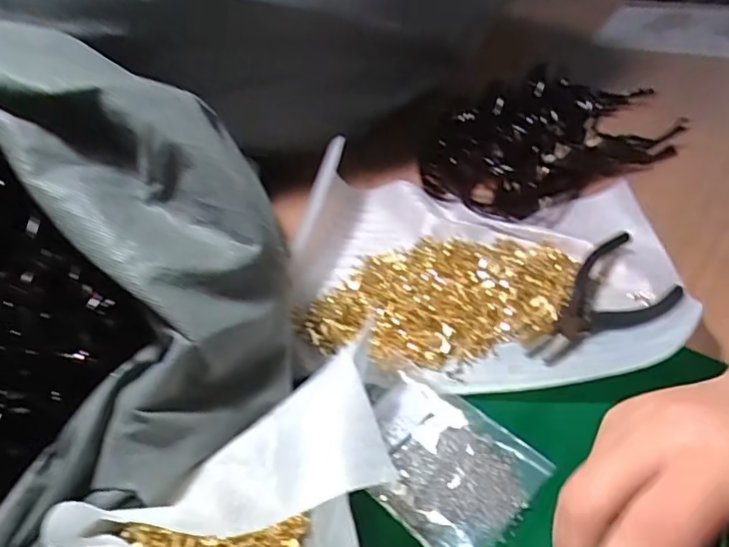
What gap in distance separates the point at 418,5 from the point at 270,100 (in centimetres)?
18.5

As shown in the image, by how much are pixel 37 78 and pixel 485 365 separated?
1.155ft

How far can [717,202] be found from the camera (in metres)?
0.556

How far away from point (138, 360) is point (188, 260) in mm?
73

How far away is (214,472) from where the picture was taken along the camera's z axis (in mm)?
322

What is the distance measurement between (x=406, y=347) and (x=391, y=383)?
3.4cm

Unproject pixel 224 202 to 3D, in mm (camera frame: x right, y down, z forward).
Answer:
(-84, -43, 337)

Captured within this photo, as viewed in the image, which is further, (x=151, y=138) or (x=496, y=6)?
(x=496, y=6)

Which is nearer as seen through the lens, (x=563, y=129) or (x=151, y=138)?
(x=151, y=138)

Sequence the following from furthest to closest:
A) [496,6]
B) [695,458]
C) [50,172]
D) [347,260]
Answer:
[496,6] > [347,260] > [50,172] > [695,458]

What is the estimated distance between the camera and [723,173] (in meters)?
0.592

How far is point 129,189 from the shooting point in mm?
347

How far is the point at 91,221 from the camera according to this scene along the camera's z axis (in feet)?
1.052

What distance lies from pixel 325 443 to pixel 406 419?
0.311ft

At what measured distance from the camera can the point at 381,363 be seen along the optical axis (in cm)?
43.0

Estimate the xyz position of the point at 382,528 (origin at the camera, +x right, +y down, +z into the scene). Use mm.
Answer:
(11, 152, 334)

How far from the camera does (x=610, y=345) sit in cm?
42.0

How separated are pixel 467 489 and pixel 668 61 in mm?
739

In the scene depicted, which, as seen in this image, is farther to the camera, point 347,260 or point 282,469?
point 347,260

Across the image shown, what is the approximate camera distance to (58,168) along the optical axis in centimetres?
33.1

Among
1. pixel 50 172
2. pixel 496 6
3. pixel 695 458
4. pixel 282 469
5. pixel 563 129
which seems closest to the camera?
pixel 695 458

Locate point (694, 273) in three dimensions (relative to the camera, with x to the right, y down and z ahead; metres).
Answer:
(0.278, 0.000, 0.472)

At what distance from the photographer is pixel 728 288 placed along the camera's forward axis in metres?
0.459
